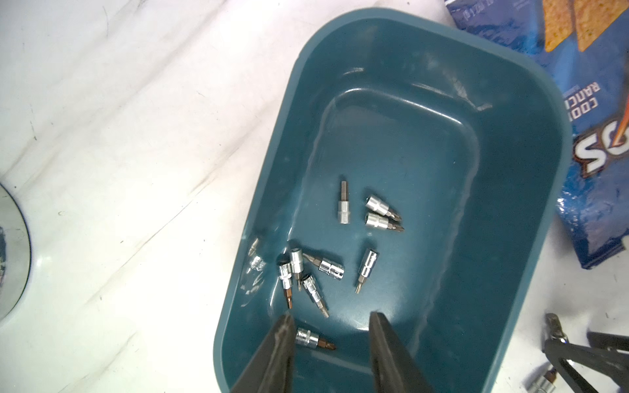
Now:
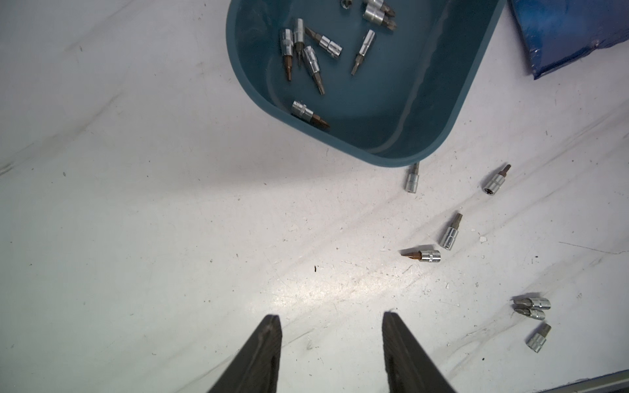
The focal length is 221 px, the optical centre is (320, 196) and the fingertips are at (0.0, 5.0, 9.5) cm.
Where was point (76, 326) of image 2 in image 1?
out of view
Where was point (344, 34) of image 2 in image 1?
[345, 245]
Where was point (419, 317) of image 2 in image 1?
out of view
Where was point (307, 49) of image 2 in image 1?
[307, 281]
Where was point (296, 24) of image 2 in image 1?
[293, 256]
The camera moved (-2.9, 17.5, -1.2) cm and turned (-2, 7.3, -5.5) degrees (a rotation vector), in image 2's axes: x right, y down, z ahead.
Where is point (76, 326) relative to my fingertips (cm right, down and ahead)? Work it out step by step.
Same point in image 1: out of view, so can't triangulate
Estimated depth: about 19.8 cm
Right of the camera: about -22.0 cm
Down from the camera: about 11.0 cm
From the fingertips = (right, down, depth) - fingertips = (-22.0, 11.0, 19.8) - (0.0, 5.0, 9.5) = (-22.0, 6.0, 10.3) cm
Would closing now pinch that exact spot? no
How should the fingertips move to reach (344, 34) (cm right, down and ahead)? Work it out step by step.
Same point in image 1: (345, 245)
Lens distortion: small
Without the rotation = (345, 245) rotated by (2, -7.3, 5.5) degrees = (312, 238)
Parallax in y = 238 - 34 = 204 px
Pixels from centre = 238 - 196 = 42 px
Depth = (focal length * move down - pixels from centre * move ahead) / parallax = (221 * 17.5 - 42 * (-1.2)) / 204 = (3867.5 - (-50.4)) / 204 = 3917.9 / 204 = 19.2 cm
Right of the camera: about 2.0 cm
Down from the camera: about -13.2 cm
From the fingertips = (right, down, depth) - fingertips = (2.0, -13.2, 19.2) - (0.0, 5.0, 9.5) = (2.0, -18.2, 9.7) cm
Would closing now pinch that exact spot? no
